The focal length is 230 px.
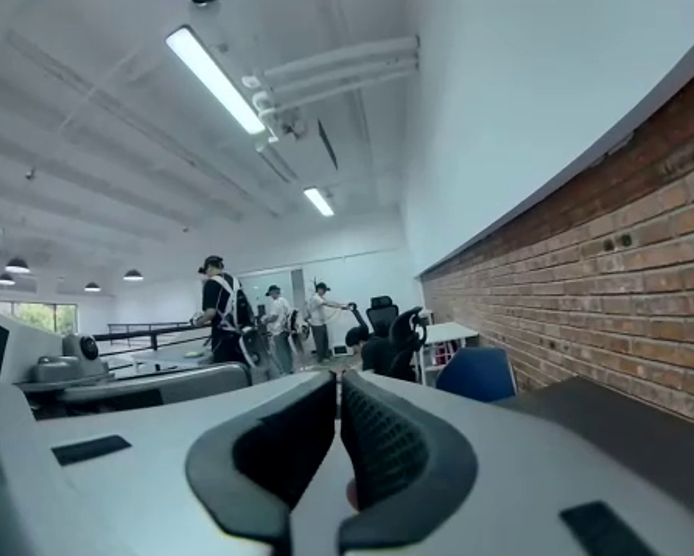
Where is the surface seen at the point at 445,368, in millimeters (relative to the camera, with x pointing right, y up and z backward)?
(564, -523, -1273)

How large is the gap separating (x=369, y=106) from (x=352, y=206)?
309.0 cm

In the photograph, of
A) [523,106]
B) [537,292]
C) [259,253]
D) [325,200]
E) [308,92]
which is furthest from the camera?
[259,253]

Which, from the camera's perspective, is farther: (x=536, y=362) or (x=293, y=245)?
(x=293, y=245)

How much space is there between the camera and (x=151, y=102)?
1733 millimetres

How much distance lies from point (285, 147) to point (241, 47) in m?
1.065

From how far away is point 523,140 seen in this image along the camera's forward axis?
622mm

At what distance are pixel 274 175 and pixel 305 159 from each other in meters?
1.731

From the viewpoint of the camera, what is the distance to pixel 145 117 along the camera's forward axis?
190.7 centimetres

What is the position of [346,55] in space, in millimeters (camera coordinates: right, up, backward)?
(4, 1553, -1247)

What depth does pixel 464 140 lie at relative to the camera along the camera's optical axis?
1084 mm

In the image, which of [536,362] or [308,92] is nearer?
[536,362]

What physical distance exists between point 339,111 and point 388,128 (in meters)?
0.633

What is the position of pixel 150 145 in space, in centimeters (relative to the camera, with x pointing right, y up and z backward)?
(-288.2, 187.8, -250.4)

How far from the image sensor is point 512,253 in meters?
1.103

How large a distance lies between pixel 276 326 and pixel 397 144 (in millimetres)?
3386

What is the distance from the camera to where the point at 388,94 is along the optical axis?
2008 millimetres

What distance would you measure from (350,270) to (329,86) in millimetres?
4069

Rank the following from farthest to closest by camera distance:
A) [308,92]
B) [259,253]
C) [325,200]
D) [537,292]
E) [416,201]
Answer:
1. [259,253]
2. [325,200]
3. [416,201]
4. [308,92]
5. [537,292]

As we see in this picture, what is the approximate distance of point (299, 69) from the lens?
4.328 feet

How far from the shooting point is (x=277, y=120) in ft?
6.171

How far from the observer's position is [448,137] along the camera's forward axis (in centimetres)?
128.1
